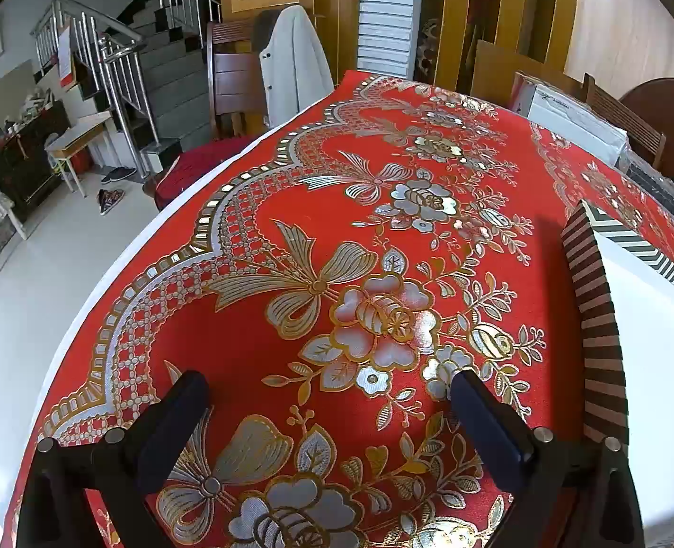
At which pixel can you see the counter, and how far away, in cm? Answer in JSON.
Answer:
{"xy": [259, 382], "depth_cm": 11.2}

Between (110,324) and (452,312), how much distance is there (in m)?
0.183

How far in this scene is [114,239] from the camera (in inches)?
49.32

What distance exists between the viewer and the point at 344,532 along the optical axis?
7.4 centimetres

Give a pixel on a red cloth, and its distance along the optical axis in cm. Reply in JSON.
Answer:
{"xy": [254, 351], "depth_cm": 12.0}

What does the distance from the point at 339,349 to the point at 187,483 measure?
0.088 m

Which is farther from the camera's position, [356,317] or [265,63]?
[265,63]

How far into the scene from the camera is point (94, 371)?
0.345ft

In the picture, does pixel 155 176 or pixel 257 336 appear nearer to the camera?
pixel 257 336

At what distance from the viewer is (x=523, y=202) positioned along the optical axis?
0.206 metres

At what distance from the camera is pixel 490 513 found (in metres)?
0.074

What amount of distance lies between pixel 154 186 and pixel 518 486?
109.4 centimetres

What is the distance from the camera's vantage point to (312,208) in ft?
0.601

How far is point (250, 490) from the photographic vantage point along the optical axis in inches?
3.25

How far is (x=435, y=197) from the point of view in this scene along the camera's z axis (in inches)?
7.78

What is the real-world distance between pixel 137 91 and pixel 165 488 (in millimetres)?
2181

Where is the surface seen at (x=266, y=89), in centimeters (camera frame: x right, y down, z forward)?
(-23.1, -62.7, 82.1)

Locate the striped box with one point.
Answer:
(600,331)

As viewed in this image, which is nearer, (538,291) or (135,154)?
(538,291)

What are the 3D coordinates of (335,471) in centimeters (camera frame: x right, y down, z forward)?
(0.0, 7.3, 9.0)
